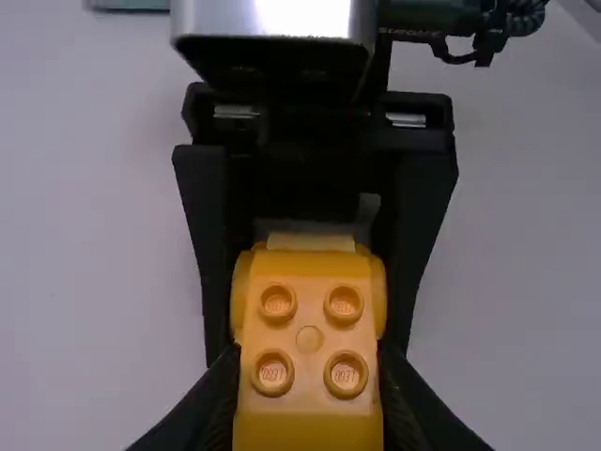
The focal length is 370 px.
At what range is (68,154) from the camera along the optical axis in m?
0.22

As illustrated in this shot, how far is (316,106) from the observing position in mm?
129

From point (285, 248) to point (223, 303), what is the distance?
0.03 meters

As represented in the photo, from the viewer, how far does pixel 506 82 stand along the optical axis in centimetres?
28.4

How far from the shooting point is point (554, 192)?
20.8cm

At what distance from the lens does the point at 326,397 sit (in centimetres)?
8.1

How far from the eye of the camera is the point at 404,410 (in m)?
0.06

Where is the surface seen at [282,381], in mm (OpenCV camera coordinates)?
(-6, 35, 83)

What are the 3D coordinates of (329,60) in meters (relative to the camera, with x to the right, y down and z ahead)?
(0.005, -0.039, 0.085)

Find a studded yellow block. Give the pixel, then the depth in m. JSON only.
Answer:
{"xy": [310, 319], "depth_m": 0.091}

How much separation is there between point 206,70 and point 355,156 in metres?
0.06

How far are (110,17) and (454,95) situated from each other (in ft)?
1.08

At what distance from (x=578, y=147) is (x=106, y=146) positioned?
300 millimetres

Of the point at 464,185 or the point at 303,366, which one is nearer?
the point at 303,366

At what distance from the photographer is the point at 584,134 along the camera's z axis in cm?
24.2

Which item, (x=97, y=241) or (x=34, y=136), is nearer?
(x=97, y=241)

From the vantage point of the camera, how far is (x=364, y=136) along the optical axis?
12.5 cm

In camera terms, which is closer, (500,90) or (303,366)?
(303,366)
